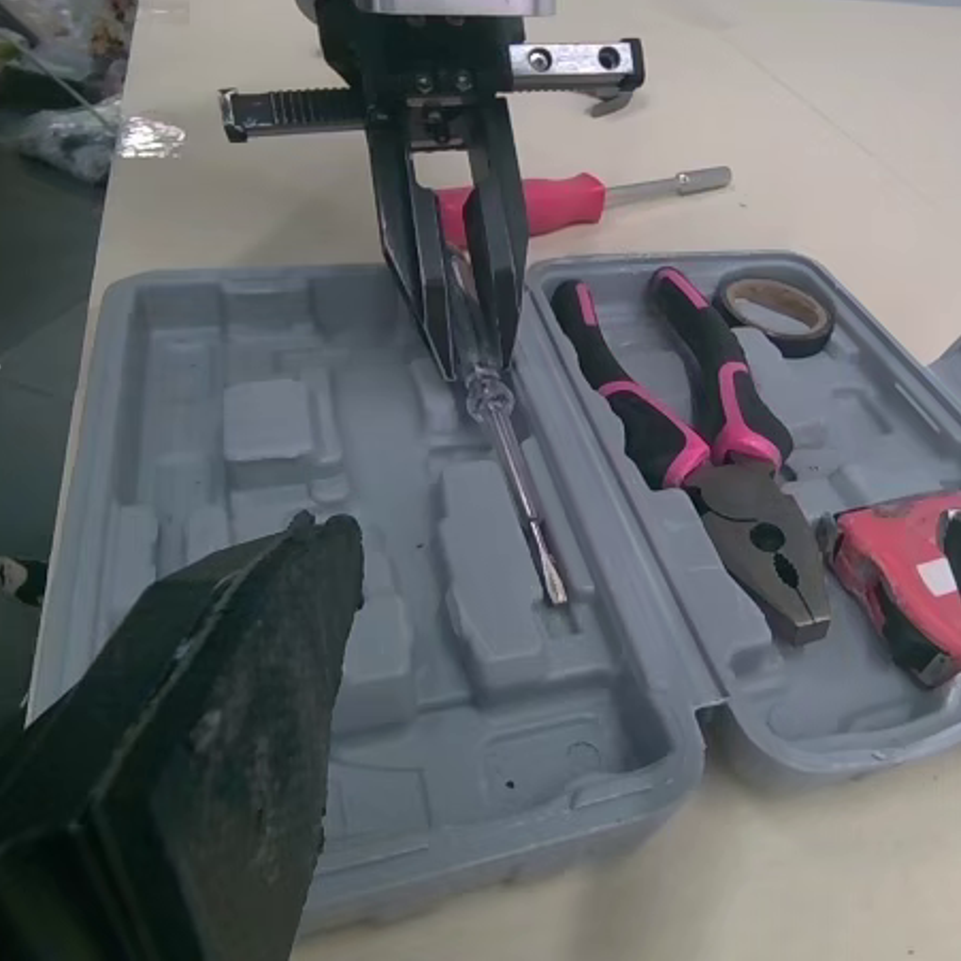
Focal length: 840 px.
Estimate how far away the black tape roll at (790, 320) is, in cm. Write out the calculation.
Real size ≈ 4.4 cm
Edges: (725, 282), (828, 342)
Size in pixels = sqrt((828 - 725)^2 + (342 - 282)^2) = 119 px
Depth = focal length * real size / size in pixels = 840 * 4.4 / 119 = 31.1 cm
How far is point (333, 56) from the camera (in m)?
0.231
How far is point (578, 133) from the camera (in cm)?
43.3
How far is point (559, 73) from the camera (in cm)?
22.9
